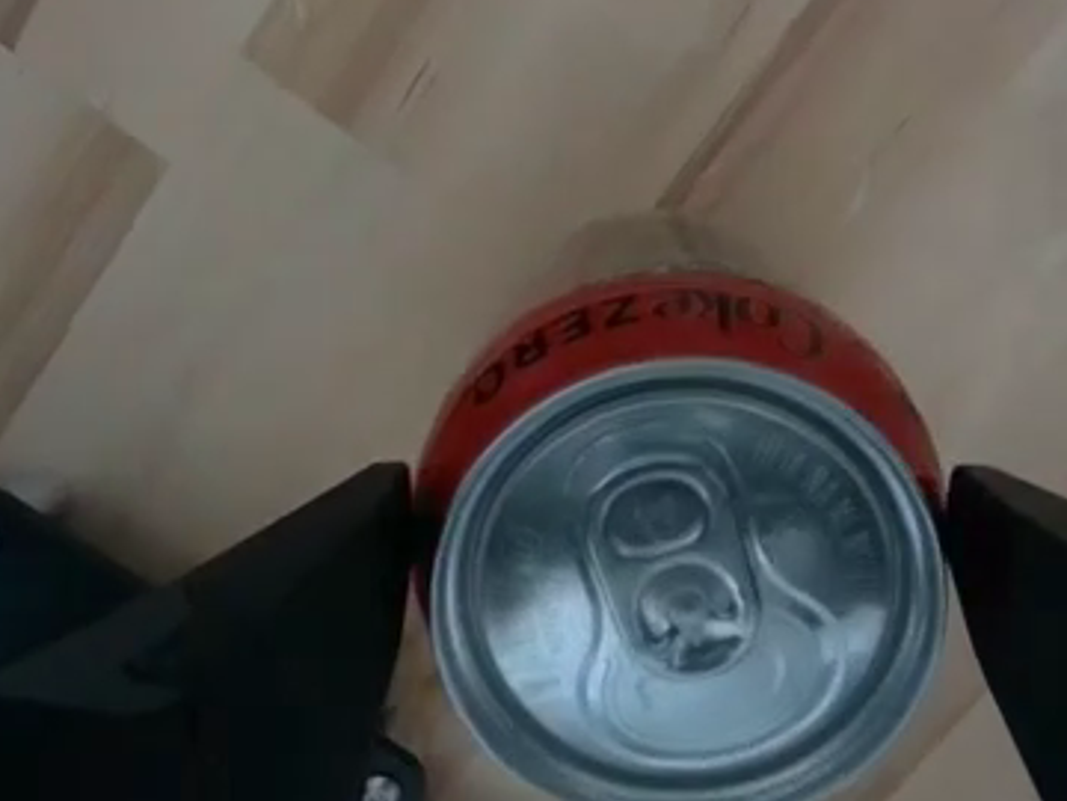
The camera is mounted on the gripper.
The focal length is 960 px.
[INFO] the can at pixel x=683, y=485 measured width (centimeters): 6.1
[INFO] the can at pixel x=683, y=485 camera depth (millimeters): 100
